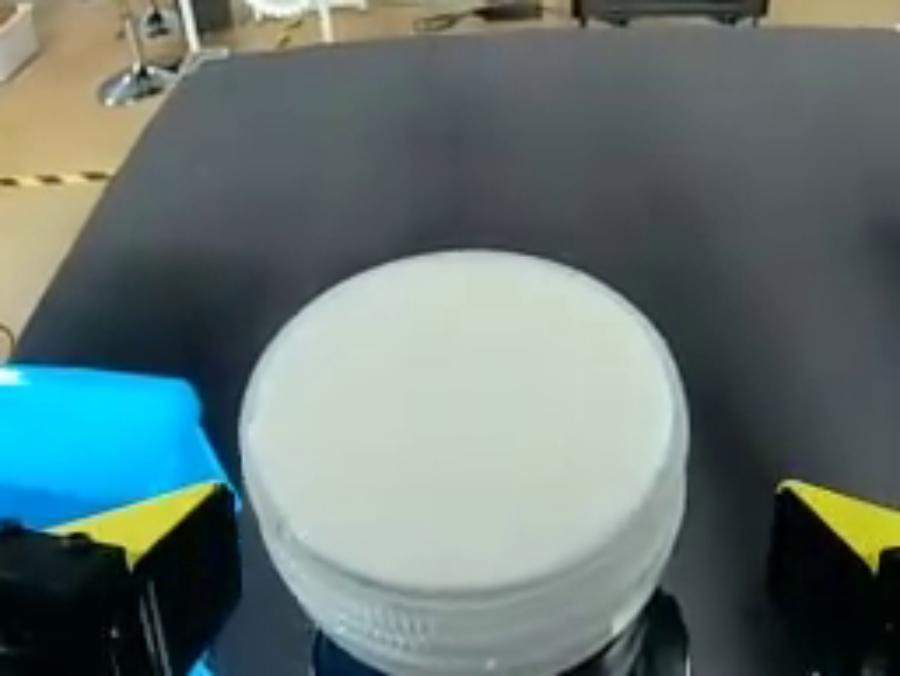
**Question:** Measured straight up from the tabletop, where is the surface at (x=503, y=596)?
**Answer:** Its height is 7.1 inches.

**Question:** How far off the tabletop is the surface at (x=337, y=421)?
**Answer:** It's 7.2 inches up.

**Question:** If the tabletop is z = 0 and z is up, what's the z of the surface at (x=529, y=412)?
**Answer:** Its height is 7.2 inches.

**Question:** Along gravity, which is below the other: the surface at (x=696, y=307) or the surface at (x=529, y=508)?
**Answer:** It's the surface at (x=696, y=307).

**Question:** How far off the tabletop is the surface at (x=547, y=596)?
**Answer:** Its height is 7.1 inches.

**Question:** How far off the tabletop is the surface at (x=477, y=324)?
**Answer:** Its height is 7.3 inches.

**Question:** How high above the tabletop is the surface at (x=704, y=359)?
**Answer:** It's 0.0 inches up.

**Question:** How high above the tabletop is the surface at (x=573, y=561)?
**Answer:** It's 7.2 inches up.

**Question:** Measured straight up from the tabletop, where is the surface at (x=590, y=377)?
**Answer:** It's 7.2 inches up.

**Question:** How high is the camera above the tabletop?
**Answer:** It's 9.7 inches up.

